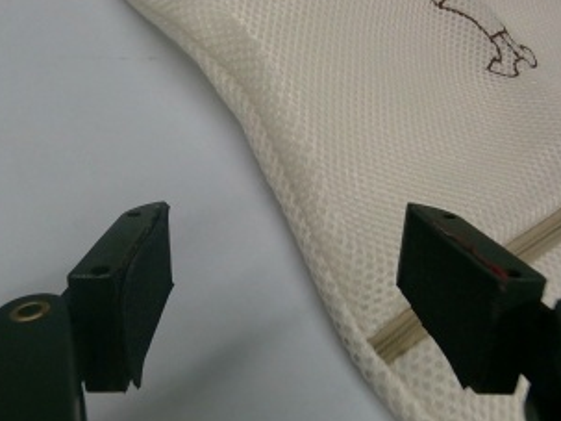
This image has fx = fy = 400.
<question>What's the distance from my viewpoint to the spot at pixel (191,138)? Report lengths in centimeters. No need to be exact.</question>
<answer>18</answer>
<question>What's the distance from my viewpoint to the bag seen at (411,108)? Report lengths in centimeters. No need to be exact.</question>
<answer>22</answer>
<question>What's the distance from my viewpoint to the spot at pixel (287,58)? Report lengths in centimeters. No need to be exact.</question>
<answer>20</answer>
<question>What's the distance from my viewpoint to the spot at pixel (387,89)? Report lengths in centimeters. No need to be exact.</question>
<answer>22</answer>
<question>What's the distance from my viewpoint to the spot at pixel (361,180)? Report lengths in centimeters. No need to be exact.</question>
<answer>19</answer>
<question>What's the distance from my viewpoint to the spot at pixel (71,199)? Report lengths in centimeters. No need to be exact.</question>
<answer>15</answer>
